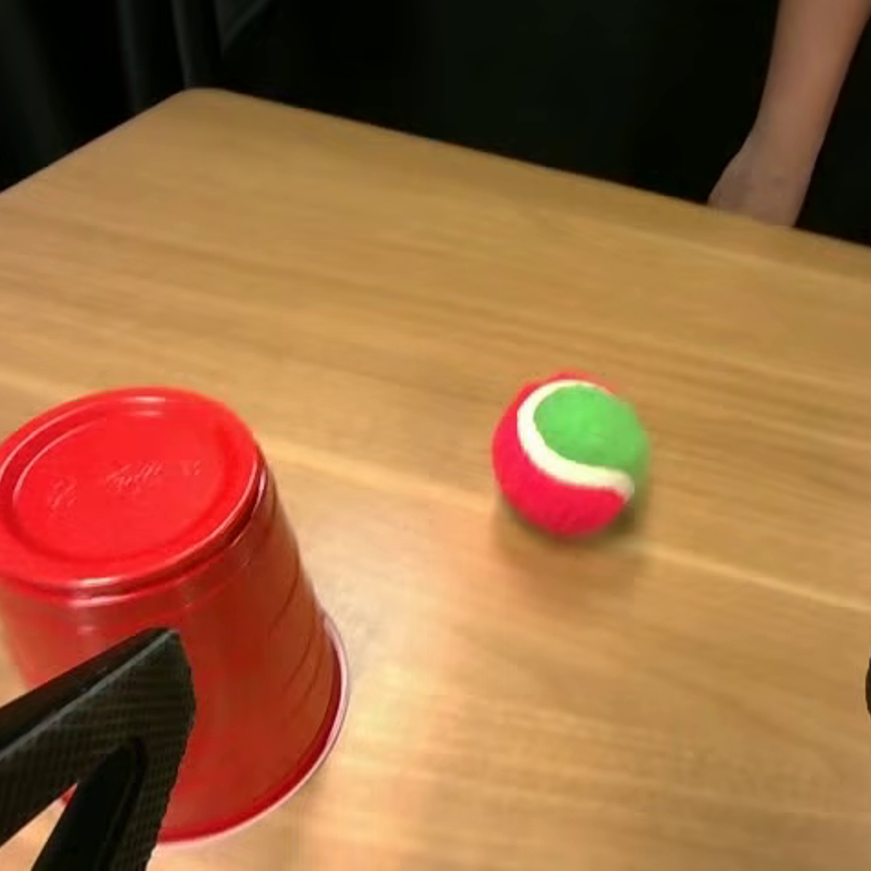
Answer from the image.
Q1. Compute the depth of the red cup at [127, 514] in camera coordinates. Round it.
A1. around 0.16 m

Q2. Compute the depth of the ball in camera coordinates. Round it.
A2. around 0.28 m

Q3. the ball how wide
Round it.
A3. around 0.06 m

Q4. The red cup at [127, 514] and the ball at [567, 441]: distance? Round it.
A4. around 0.16 m

